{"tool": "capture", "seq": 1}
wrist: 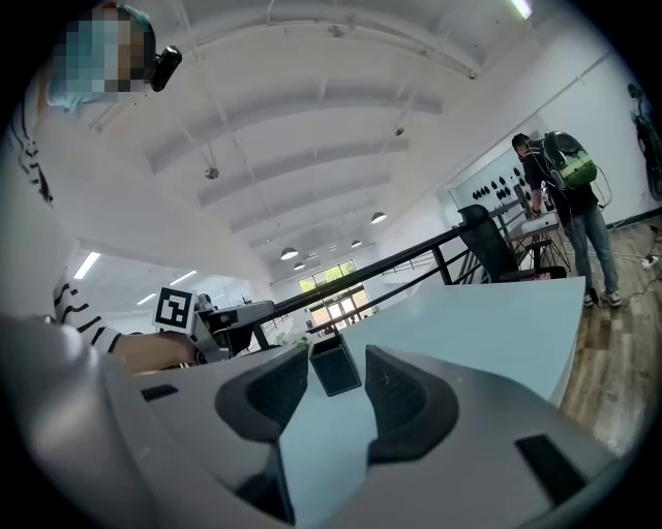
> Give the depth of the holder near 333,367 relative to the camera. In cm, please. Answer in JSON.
{"result_cm": 33}
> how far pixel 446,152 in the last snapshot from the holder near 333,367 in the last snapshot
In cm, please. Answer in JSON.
{"result_cm": 506}
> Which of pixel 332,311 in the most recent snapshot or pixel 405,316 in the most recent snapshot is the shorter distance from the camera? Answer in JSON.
{"result": "pixel 405,316 in the most recent snapshot"}
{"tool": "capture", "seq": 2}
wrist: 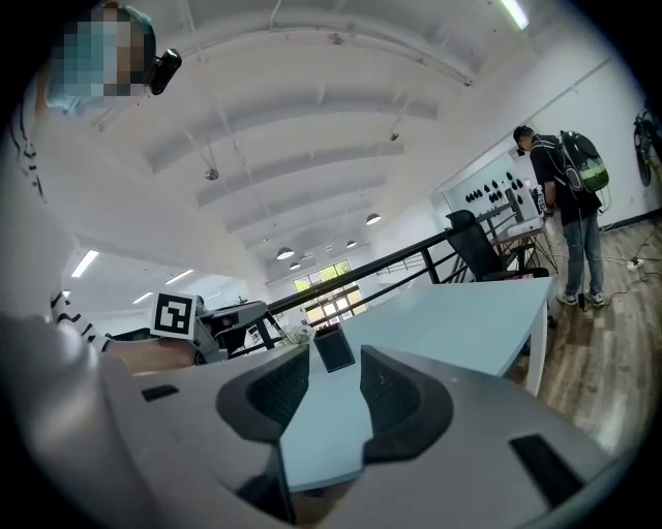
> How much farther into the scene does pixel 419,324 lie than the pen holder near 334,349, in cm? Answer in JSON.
{"result_cm": 10}
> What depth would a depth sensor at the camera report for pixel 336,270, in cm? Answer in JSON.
{"result_cm": 709}
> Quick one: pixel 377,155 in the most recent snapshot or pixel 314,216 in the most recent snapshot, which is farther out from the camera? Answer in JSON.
{"result": "pixel 314,216 in the most recent snapshot"}
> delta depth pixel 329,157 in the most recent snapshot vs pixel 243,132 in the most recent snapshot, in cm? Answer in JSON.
{"result_cm": 151}
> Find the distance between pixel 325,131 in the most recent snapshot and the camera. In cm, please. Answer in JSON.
{"result_cm": 268}
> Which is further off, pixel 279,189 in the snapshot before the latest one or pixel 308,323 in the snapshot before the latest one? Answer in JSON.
{"result": "pixel 308,323 in the snapshot before the latest one"}
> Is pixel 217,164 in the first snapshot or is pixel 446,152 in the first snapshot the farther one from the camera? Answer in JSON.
{"result": "pixel 446,152 in the first snapshot"}
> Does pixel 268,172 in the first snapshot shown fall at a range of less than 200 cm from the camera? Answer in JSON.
{"result": false}
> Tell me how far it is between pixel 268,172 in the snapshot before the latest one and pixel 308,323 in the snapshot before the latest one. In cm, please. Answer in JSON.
{"result_cm": 603}
